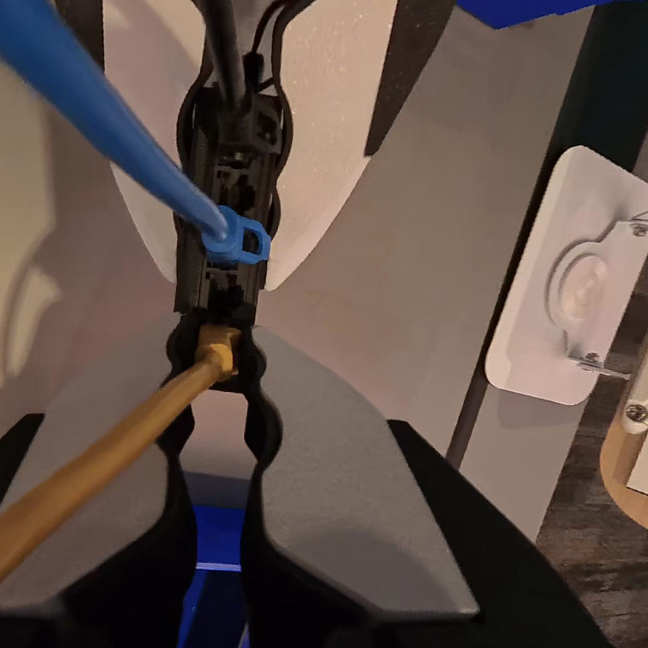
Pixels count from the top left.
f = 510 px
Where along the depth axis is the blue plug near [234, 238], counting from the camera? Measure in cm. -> 12.3cm
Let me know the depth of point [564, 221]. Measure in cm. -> 53.2cm
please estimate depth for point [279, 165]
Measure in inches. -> 5.9in
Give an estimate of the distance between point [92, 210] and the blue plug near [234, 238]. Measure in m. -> 0.224m
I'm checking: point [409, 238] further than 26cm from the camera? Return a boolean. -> True
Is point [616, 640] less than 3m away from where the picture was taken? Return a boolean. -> True
